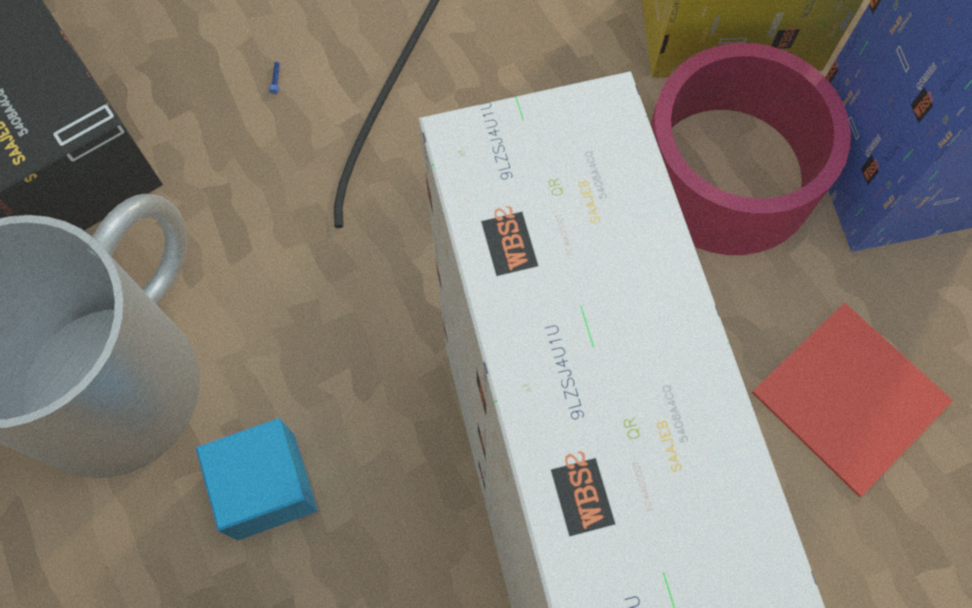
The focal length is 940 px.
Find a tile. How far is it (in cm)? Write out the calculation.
Pixel: (852, 399)
Endpoints: (799, 345), (906, 448)
Size in the image = sqrt((906 - 799)**2 + (448 - 345)**2) = 149 px
Physical size ~ 6.6 cm
Distance = focal length * physical size / size in the image = 940 * 6.6 / 149 = 41.6 cm
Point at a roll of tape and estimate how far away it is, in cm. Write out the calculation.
Pixel: (773, 102)
Endpoints: (721, 44), (790, 235)
Size in the image = sqrt((790 - 721)**2 + (235 - 44)**2) = 203 px
Physical size ~ 9.8 cm
Distance = focal length * physical size / size in the image = 940 * 9.8 / 203 = 45.4 cm
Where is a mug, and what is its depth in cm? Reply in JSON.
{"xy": [74, 334], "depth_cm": 45.0}
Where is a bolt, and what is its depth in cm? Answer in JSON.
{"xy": [274, 86], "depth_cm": 49.7}
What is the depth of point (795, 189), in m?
0.482
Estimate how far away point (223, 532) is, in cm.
39.3
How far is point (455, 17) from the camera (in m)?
0.518
